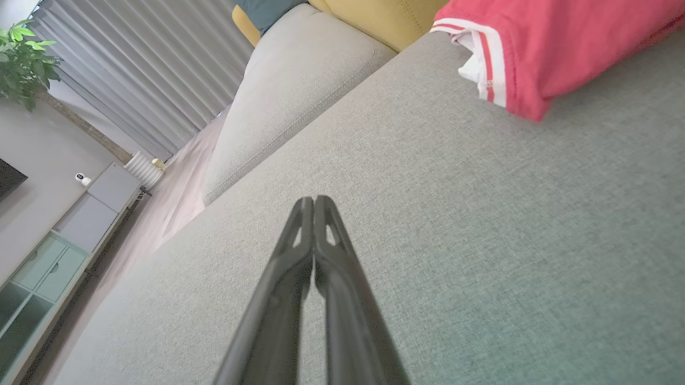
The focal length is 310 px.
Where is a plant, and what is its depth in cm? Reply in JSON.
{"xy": [13, 63], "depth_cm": 266.4}
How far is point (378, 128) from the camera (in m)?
0.299
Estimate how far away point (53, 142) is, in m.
2.972
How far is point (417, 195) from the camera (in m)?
0.213
